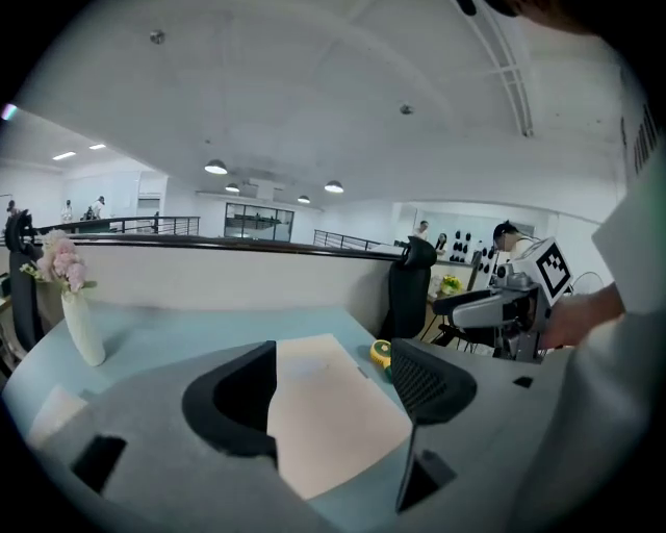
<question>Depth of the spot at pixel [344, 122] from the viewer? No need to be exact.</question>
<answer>269 cm</answer>
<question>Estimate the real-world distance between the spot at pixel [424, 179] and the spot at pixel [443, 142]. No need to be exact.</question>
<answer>93 cm</answer>
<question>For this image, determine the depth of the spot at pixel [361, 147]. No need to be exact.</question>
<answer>354 cm</answer>
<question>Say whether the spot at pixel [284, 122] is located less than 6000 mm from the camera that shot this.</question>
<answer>Yes</answer>
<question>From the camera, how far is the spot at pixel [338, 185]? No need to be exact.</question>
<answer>401 cm</answer>
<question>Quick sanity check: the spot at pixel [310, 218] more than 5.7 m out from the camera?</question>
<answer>Yes</answer>
